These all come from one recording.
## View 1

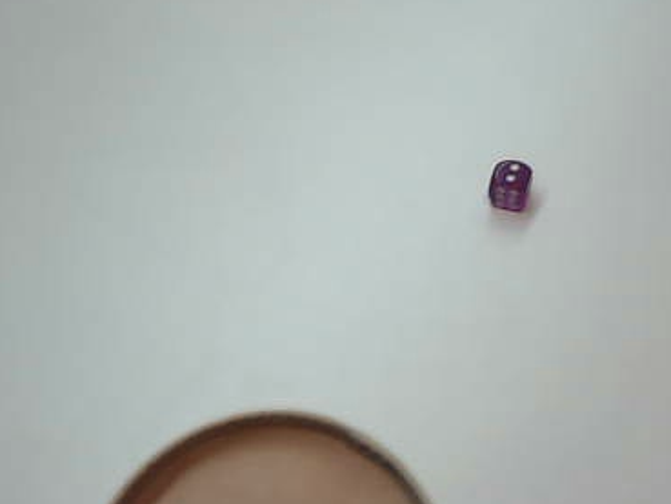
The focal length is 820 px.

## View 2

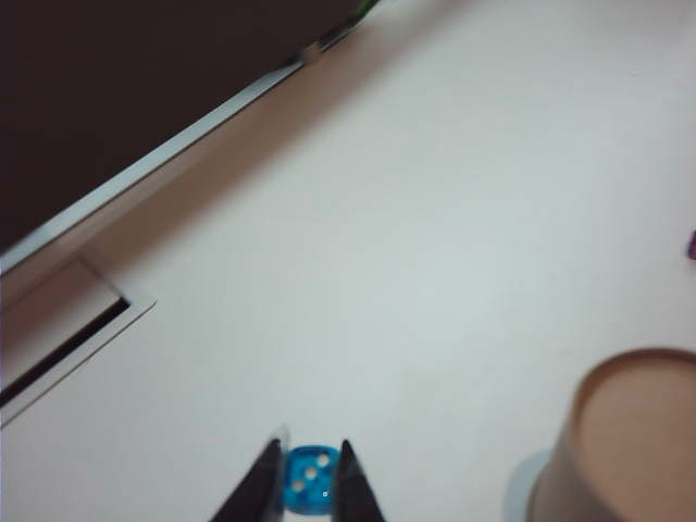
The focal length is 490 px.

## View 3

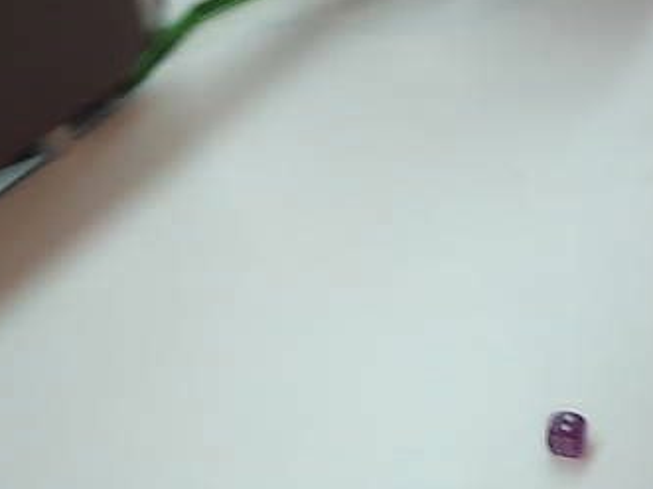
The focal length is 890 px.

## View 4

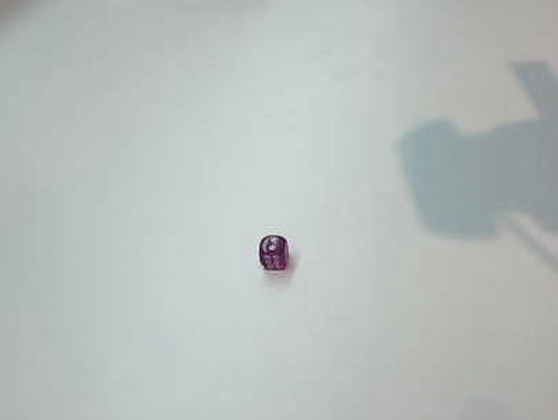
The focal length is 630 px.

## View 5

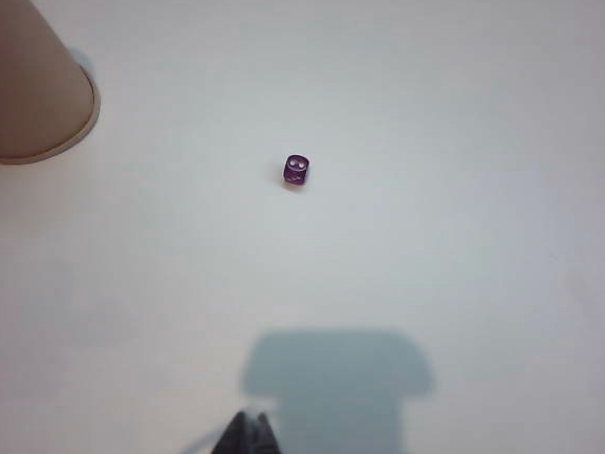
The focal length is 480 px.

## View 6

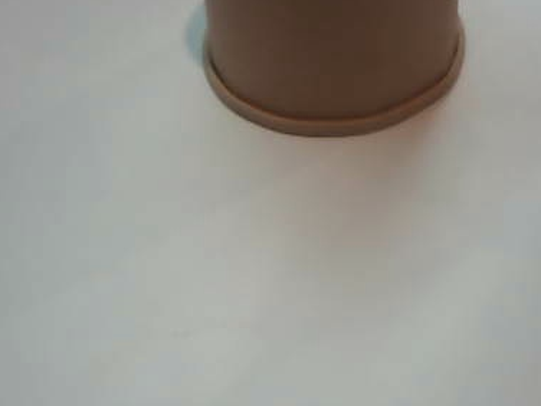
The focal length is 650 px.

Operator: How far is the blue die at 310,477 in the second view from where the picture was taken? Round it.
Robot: 10 centimetres.
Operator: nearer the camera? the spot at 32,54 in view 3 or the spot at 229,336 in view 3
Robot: The spot at 229,336 in view 3.
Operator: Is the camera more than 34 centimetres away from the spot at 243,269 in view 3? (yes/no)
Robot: Yes.
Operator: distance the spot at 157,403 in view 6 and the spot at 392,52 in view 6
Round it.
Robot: 9 centimetres.
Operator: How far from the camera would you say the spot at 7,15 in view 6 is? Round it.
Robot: 22 centimetres.
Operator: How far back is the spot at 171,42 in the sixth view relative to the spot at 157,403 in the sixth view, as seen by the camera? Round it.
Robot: 7 centimetres.
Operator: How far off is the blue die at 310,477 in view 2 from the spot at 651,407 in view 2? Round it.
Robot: 9 centimetres.
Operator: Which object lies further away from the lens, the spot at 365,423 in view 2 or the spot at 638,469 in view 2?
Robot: The spot at 365,423 in view 2.
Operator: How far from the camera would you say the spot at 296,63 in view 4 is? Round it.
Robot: 41 centimetres.
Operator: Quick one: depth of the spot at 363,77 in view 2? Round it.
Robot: 48 centimetres.
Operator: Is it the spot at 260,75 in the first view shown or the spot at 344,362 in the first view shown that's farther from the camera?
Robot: The spot at 260,75 in the first view shown.
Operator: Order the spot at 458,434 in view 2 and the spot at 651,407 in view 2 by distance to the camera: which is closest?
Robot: The spot at 651,407 in view 2.
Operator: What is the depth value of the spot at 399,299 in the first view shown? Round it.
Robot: 25 centimetres.
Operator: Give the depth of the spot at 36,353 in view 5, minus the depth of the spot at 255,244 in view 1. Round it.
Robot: -4 centimetres.
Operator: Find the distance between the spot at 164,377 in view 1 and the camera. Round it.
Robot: 24 centimetres.
